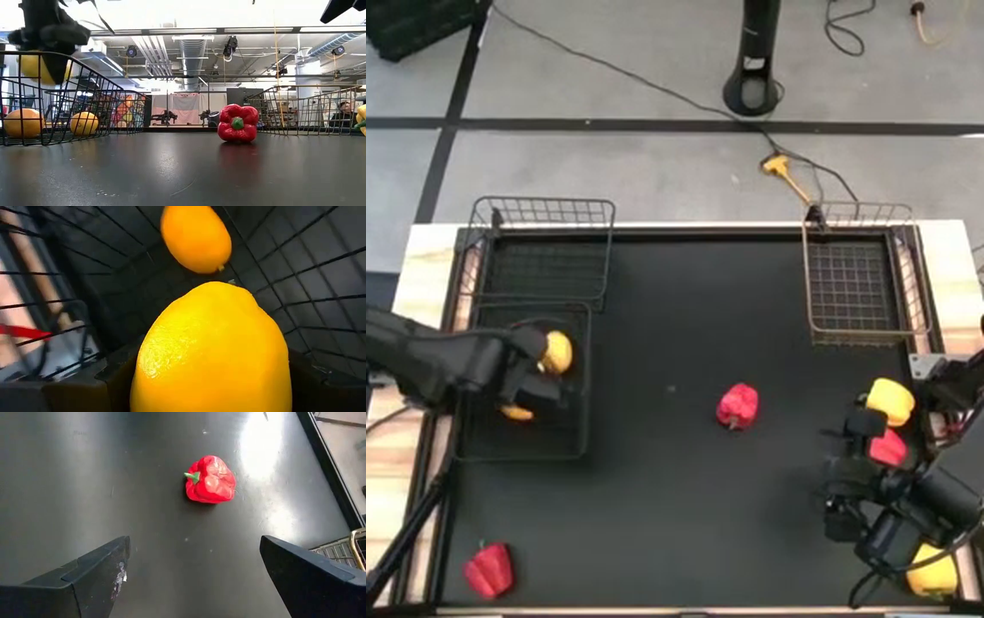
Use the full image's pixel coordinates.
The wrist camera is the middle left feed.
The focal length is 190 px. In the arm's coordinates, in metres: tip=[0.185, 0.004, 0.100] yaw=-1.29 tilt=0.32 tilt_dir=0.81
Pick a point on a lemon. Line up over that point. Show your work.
Lemon: pixel (214, 355)
Spot straight below the gripper: (201, 343)
Error right in the picture ~ 0.008 m
Error up in the picture ~ 0.007 m, after correcting for the viewing angle (in raw pixels, the point is below the landing spot)
Picture right, in the arm's axes = (cos(yaw), sin(yaw)) = (cos(-1.29), sin(-1.29)) = (0.277, -0.961)
Picture up, in the arm's axes = (-sin(yaw), cos(yaw)) = (0.961, 0.277)
Move = error right * picture right + error up * picture up = 0.008 * (0.277, -0.961) + 0.007 * (0.961, 0.277) = (0.009, -0.006) m
Goal = tip + move = (0.185, 0.004) + (0.009, -0.006) = (0.194, -0.002) m
Distance to move = sqrt(0.009**2 + (-0.006)**2) = 0.011 m
Lined up to begin with (within 0.02 m)? 0.011 < 0.02, so yes
